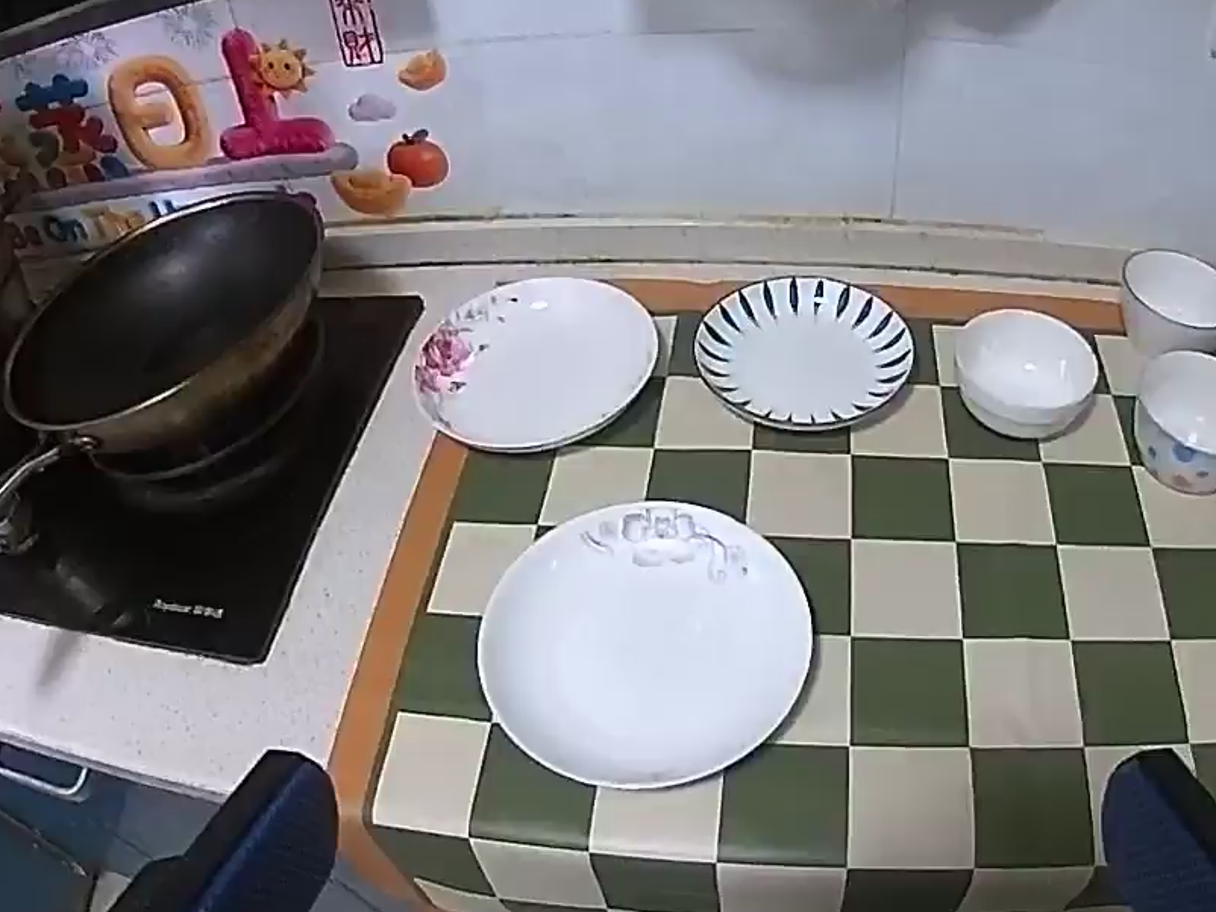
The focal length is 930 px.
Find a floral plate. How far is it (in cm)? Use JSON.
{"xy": [535, 361], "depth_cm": 77.5}
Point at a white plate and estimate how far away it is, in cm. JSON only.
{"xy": [646, 646], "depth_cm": 58.9}
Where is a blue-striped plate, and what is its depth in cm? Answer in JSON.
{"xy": [805, 350], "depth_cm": 76.6}
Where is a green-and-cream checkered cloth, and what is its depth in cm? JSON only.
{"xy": [1015, 608], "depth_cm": 59.4}
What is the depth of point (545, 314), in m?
0.796
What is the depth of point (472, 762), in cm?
53.9
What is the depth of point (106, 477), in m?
0.703
